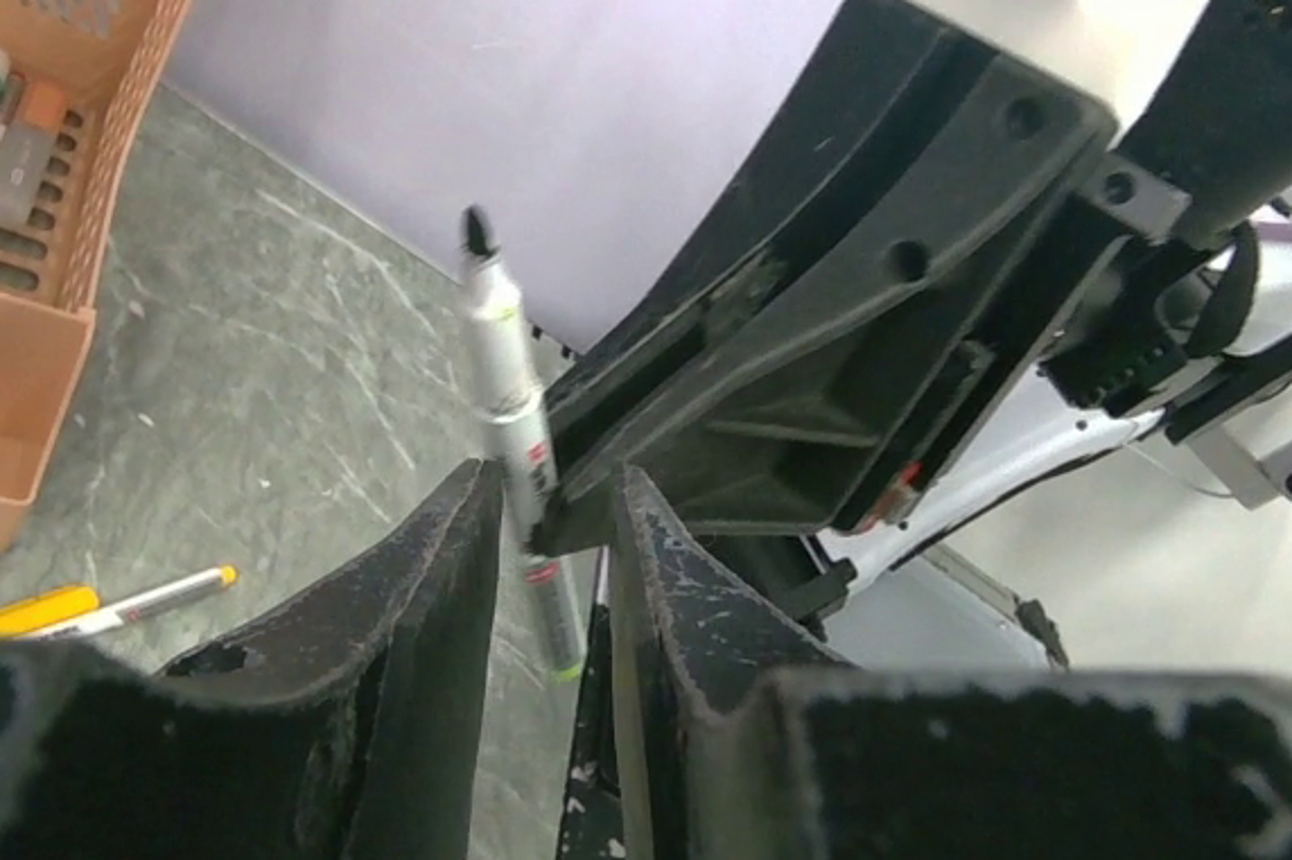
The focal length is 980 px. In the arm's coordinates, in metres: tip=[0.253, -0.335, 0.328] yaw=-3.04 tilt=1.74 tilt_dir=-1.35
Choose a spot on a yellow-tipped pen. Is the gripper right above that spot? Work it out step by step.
Yellow-tipped pen: pixel (147, 599)
Where the gripper would land: (546, 489)
Error right in the image ≈ -0.019 m
Error up in the image ≈ 0.161 m (measured parallel to the ground, though from here the point appears below the landing spot)
Image right, in the arm's axes = (cos(yaw), sin(yaw)) = (cos(-3.04), sin(-3.04)) = (-0.995, -0.101)
Image up, in the arm's axes = (-sin(yaw), cos(yaw)) = (0.101, -0.995)
Move = error right * image right + error up * image up = -0.019 * (-0.995, -0.101) + 0.161 * (0.101, -0.995) = (0.035, -0.158) m
Target = tip + move = (0.253, -0.335) + (0.035, -0.158) = (0.288, -0.493) m
Length of the move = sqrt(0.035^2 + (-0.158)^2) = 0.162 m
Lined up (within 0.02 m)? 0.162 >= 0.02, so no
